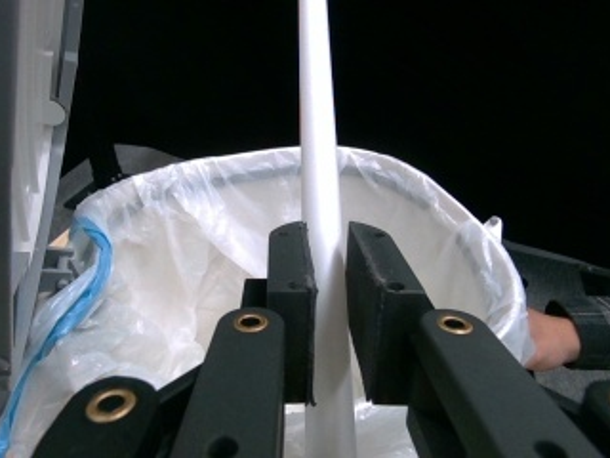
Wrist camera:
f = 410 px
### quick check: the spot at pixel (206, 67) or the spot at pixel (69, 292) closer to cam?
the spot at pixel (69, 292)

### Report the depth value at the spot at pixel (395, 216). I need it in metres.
0.276 m

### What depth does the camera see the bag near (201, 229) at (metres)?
0.268 m

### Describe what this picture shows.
A black two-fingered gripper is around a long white rod above an open bin with a clear plastic liner, with part of a person's hand at the right.

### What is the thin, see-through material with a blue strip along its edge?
a plastic bin liner

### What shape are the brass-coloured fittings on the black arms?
They are round rings with a hole in the middle.

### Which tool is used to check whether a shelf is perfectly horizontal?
a spirit level

